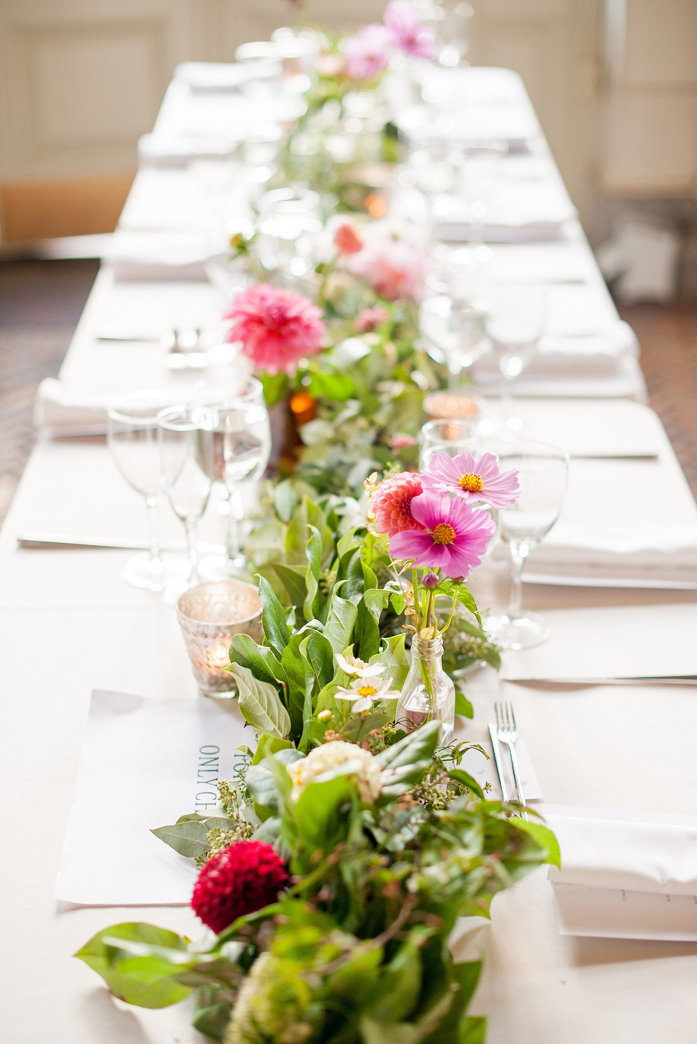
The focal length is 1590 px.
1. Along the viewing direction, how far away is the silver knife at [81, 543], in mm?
1546 mm
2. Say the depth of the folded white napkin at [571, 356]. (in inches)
76.5 in
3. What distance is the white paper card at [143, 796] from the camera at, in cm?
121.1 cm
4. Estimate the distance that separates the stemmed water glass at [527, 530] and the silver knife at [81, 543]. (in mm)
454 mm
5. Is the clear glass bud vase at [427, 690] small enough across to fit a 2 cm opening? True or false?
False
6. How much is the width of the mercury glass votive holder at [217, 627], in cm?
6.9 cm
